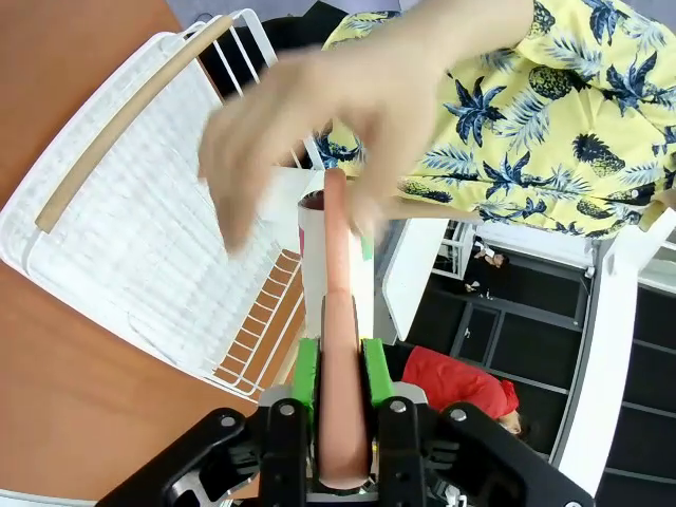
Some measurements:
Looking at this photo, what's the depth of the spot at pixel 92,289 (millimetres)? Roughly 373 mm
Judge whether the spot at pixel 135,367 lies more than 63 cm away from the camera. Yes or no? No
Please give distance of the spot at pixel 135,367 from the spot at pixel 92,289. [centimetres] Roughly 13.6 cm
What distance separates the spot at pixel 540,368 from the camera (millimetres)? Roughly 4461 mm
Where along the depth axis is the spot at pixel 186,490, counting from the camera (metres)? Roughly 0.081 m
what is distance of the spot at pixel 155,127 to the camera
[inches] Roughly 15.8 in
